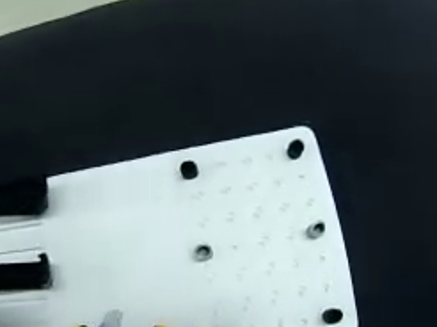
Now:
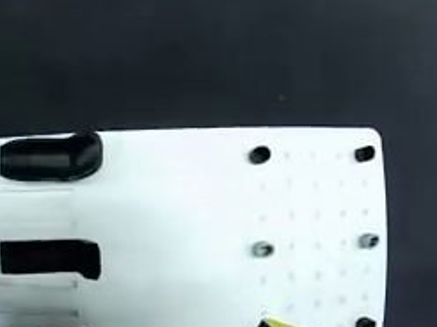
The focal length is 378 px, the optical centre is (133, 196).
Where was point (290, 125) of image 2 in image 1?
[223, 139]
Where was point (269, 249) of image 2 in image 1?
[210, 252]
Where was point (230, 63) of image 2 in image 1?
[161, 100]
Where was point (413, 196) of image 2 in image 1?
[365, 180]
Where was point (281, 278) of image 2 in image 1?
[228, 276]
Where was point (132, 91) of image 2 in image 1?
[83, 139]
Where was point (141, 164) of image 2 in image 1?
[86, 194]
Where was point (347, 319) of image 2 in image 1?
[310, 311]
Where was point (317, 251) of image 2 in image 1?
[260, 247]
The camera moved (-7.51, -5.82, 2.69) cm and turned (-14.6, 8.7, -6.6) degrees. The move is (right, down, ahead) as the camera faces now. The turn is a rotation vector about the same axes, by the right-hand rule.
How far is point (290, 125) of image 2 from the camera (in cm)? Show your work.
In image 1: (223, 139)
Lens distortion: too large to triangulate
Estimated depth ≈ 23.9 cm
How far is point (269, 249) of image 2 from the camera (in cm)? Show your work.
In image 1: (210, 252)
Lens distortion: too large to triangulate
Estimated depth ≈ 22.5 cm
